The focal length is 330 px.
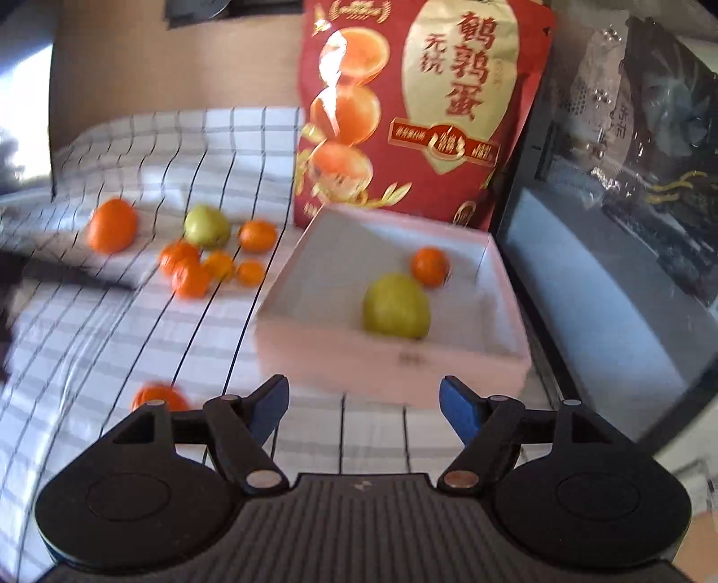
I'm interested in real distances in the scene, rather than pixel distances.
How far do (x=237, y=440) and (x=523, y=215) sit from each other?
0.386 metres

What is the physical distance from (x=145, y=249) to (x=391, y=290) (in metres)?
0.342

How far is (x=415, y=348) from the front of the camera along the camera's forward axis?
0.215m

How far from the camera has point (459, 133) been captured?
304mm

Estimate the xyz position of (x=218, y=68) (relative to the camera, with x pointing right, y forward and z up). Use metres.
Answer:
(-0.204, 0.354, 0.330)

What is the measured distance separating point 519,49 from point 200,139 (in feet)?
1.447

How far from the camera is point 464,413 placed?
9.9cm

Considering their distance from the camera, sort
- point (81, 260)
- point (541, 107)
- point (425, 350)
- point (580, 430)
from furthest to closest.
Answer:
1. point (81, 260)
2. point (541, 107)
3. point (425, 350)
4. point (580, 430)

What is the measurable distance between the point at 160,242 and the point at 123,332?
174mm

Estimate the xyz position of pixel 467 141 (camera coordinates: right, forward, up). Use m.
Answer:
(0.108, 0.308, 0.167)

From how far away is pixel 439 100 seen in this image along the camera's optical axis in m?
0.289

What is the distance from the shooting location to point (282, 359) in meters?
0.237

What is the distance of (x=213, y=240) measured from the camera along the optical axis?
14.27 inches

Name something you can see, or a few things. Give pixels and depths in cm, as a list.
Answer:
- small orange mandarin (430, 266): 35.7 cm
- shallow pale pink cardboard box (385, 363): 22.3 cm
- round yellow-green fruit (395, 306): 26.7 cm

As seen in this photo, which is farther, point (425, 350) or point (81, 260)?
point (81, 260)

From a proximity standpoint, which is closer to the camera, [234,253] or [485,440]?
[485,440]

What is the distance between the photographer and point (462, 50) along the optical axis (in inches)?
10.01

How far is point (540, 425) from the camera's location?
74 millimetres
